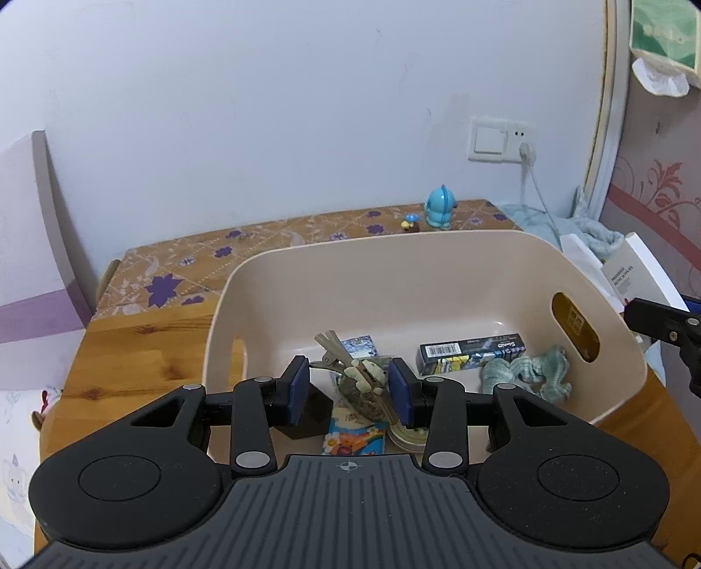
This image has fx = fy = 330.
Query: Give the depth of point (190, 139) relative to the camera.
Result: Depth: 0.443 metres.
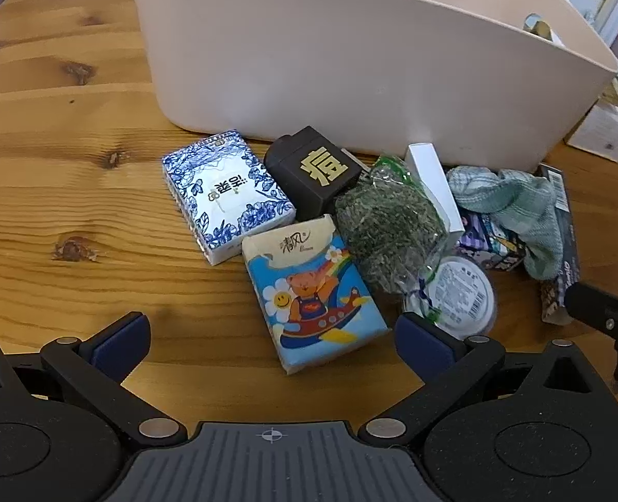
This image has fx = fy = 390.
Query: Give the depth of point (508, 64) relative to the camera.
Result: Depth: 0.151 metres.
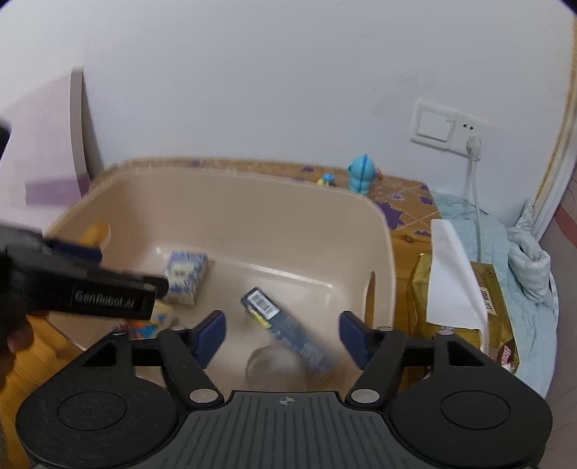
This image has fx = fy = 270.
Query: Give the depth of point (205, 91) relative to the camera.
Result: Depth: 0.494 metres.
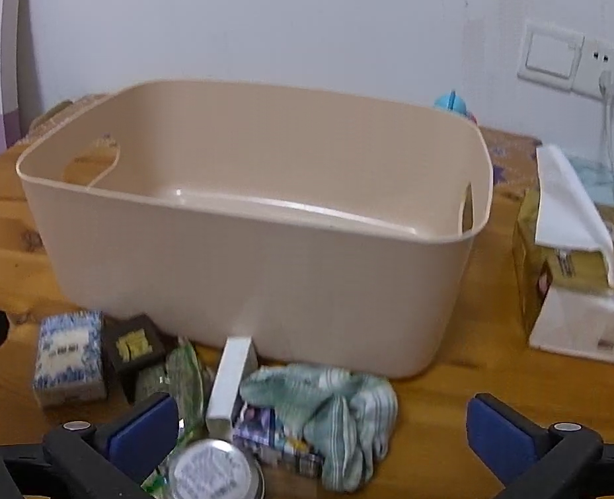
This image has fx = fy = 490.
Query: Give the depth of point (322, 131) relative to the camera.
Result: Depth: 0.409 metres.
